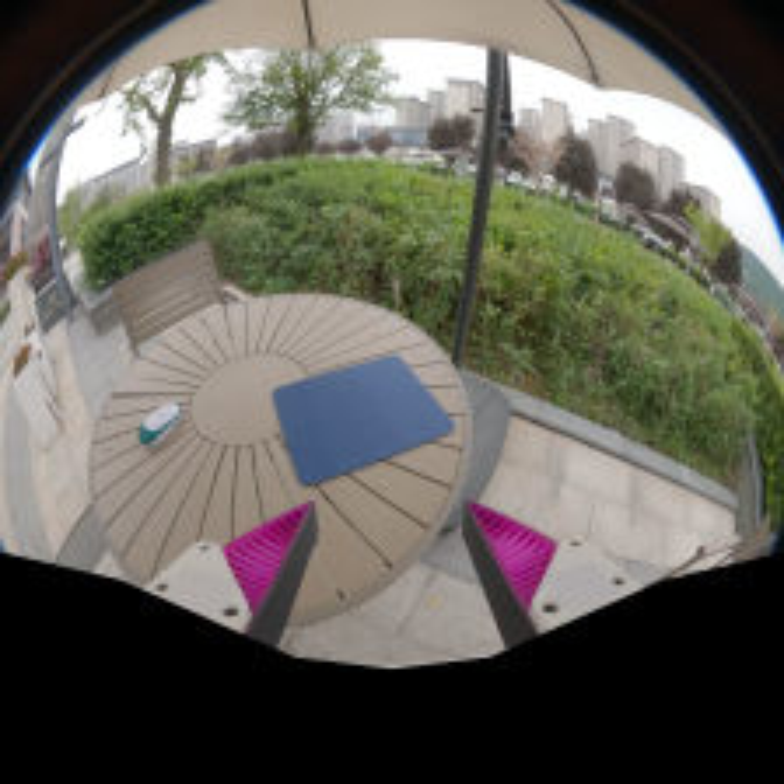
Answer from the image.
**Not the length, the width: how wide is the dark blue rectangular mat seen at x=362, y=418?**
Roughly 25.1 cm

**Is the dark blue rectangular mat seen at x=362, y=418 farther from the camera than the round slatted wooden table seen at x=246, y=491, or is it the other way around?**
The dark blue rectangular mat

